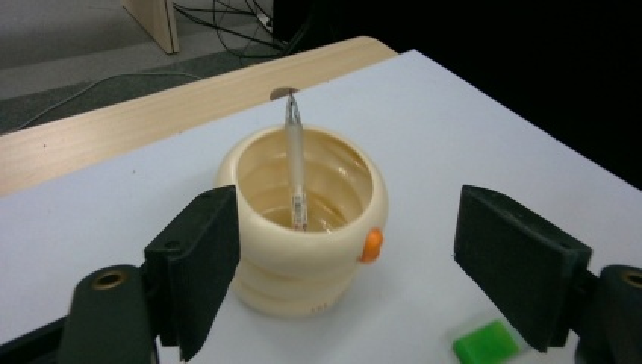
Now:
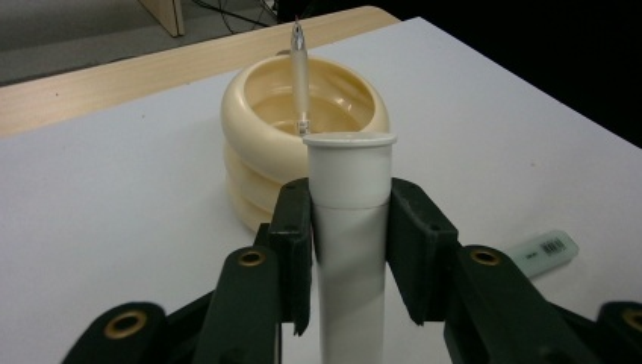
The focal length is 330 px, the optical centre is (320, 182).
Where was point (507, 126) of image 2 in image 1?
[506, 169]
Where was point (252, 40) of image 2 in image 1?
[246, 78]
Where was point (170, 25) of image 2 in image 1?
[164, 42]
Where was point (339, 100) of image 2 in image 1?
[336, 166]
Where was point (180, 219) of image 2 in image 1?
hidden
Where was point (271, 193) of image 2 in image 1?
[266, 278]
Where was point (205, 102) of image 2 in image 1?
[197, 153]
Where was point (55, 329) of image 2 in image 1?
out of view
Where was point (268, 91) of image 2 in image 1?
[263, 163]
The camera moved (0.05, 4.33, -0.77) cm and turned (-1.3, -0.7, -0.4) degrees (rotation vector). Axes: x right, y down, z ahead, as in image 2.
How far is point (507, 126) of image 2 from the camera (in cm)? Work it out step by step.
Same point in image 1: (506, 169)
Lens distortion: small
With the camera's turn undone = (506, 169) rotated by (1.3, 0.7, 0.4) degrees = (512, 163)
Disparity in y = 163 − 126 = 37 px
Pixels from centre = 163 − 182 = -19 px
Depth = (focal length × move down − pixels from centre × move ahead) / disparity = (330 × 4.33 − (-19) × (-0.77)) / 37 = (1428.9 − 14.63) / 37 = 1414.27 / 37 = 38.2 cm
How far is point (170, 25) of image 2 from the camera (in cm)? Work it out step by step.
Same point in image 1: (164, 42)
Lens distortion: small
With the camera's turn undone = (164, 42) rotated by (1.3, 0.7, 0.4) degrees = (168, 33)
Disparity in y = 33 − 25 = 8 px, too small to triangulate
Estimated depth ≈ 157.6 cm
